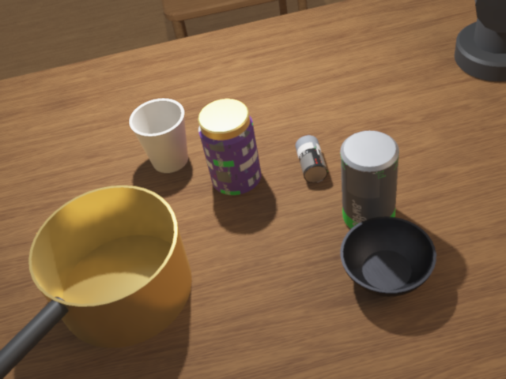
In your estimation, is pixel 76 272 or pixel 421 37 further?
pixel 421 37

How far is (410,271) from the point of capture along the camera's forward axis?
730 mm

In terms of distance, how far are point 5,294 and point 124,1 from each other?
2.241 meters

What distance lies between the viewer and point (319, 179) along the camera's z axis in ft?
2.772

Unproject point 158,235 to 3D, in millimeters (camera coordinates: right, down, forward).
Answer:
(-123, 60, 810)

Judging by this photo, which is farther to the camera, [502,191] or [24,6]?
[24,6]

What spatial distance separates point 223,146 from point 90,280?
23.7 centimetres

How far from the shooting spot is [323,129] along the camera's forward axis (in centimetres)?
91.9

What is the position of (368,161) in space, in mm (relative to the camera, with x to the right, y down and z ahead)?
(128, -31, 695)

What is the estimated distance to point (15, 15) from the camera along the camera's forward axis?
2.834m

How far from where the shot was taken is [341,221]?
0.798m

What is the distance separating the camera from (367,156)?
700mm

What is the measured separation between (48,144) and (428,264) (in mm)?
603

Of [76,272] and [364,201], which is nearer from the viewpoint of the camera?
[364,201]

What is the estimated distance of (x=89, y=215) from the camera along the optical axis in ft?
2.553

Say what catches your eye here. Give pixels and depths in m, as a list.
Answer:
- can [368, 177]: 0.697 m
- cup [167, 143]: 0.847 m

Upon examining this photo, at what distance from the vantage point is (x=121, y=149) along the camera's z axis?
0.945 metres

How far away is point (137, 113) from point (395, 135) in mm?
368
